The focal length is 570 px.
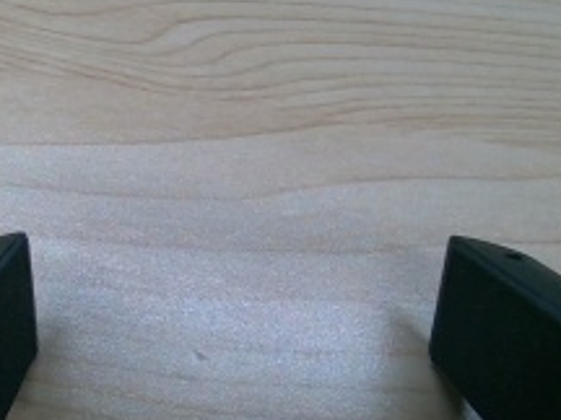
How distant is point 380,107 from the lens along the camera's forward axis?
135 mm

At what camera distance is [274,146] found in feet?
0.409

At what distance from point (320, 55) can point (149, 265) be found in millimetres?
69

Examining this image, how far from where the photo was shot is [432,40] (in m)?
0.149

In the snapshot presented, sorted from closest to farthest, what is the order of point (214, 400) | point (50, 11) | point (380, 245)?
1. point (214, 400)
2. point (380, 245)
3. point (50, 11)

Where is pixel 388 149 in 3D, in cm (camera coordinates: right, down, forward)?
(2.3, -1.3, 12.9)

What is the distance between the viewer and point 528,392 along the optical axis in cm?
7.5

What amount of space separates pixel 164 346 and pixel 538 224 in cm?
7.9

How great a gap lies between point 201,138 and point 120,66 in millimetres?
29

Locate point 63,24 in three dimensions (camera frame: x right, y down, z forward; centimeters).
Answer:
(-5.4, -4.6, 13.7)

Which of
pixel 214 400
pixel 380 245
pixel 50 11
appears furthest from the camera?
pixel 50 11

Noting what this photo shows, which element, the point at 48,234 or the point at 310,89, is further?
the point at 310,89

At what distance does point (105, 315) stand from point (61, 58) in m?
0.067

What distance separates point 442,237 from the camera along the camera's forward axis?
0.118 metres

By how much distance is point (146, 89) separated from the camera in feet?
0.423

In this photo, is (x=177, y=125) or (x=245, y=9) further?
(x=245, y=9)

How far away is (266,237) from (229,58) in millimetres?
49

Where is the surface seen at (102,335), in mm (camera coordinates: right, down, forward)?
(-32, 23, 97)

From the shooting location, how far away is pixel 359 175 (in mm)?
124

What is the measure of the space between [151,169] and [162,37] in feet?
0.131

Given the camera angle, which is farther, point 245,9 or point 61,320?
point 245,9

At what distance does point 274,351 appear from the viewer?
10.1 cm

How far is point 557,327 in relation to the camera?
7.2cm
